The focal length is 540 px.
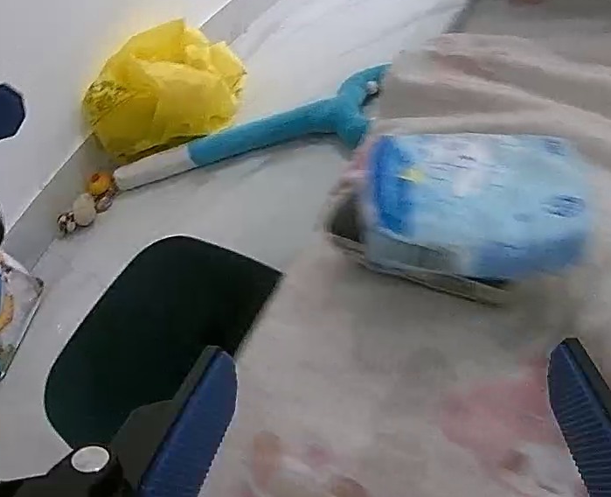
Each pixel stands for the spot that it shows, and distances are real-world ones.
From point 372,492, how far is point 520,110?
17.7 cm

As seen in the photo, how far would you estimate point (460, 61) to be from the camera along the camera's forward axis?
0.264 meters

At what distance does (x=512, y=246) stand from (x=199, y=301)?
0.447m

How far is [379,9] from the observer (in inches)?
47.83

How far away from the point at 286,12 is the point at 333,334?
1334 mm

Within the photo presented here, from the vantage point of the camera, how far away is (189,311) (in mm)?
558

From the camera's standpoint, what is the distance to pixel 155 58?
101.3 cm

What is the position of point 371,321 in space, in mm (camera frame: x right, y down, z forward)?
(23, 26, 190)

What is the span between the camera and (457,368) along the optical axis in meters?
0.165

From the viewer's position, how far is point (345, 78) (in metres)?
1.063

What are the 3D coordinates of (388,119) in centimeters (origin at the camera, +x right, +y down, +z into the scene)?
(4.3, -6.8, 27.7)

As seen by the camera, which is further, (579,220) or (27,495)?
(579,220)

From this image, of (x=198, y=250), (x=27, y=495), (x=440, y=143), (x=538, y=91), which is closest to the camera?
(x=27, y=495)

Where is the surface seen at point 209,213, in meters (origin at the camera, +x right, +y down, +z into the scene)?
(-0.169, -0.060, 0.933)

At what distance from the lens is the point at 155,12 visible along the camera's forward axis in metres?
1.112

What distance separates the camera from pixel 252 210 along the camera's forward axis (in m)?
0.903

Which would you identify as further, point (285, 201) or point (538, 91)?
point (285, 201)

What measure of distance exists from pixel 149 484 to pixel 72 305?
92.2 centimetres

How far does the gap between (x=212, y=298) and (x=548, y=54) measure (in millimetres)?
415

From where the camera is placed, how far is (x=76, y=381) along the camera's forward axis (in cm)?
46.6

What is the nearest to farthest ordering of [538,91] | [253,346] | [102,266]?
[253,346] → [538,91] → [102,266]

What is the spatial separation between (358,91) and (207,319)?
1.874 ft

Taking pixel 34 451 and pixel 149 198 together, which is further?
pixel 149 198
